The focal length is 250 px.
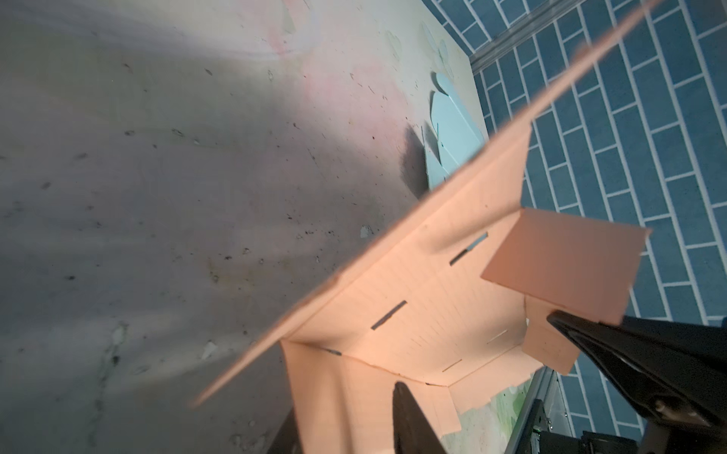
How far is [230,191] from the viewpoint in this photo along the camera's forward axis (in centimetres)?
15.6

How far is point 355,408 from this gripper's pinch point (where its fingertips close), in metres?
0.022

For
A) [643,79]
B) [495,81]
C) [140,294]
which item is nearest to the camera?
[140,294]

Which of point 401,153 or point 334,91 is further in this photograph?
point 401,153

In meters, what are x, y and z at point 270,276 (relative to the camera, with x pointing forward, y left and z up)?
(0.163, 0.053, -0.017)

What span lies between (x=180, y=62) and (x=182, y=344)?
0.489 feet

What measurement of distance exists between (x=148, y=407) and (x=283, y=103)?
19.4 centimetres

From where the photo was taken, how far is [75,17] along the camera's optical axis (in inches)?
4.77

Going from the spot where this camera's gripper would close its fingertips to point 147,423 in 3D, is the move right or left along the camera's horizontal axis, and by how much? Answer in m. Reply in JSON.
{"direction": "left", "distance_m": 0.089}

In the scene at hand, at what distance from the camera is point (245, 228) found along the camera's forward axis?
158mm

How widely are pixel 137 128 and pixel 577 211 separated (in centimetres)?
78.3

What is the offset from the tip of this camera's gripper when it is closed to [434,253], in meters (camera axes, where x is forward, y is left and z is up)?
(0.005, -0.032, 0.049)

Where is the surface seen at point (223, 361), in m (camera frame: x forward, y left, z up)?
(0.136, 0.069, -0.056)

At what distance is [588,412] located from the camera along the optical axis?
61.0 cm

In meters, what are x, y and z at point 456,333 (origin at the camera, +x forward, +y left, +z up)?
(0.166, -0.067, -0.052)

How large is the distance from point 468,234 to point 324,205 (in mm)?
129

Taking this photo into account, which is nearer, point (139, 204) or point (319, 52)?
point (139, 204)

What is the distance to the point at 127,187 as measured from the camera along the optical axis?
0.122 metres

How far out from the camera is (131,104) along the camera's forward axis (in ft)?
0.425

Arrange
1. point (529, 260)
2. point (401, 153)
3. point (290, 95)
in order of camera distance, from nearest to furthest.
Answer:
point (529, 260) < point (290, 95) < point (401, 153)

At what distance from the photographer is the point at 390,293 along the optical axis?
10.3 cm

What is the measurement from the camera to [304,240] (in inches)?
7.36

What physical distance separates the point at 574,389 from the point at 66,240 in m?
0.903

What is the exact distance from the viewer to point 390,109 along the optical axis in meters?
0.315

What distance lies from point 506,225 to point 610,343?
10.7 centimetres

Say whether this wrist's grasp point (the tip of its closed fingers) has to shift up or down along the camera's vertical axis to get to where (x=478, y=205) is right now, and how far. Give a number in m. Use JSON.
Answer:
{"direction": "up", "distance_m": 0.065}
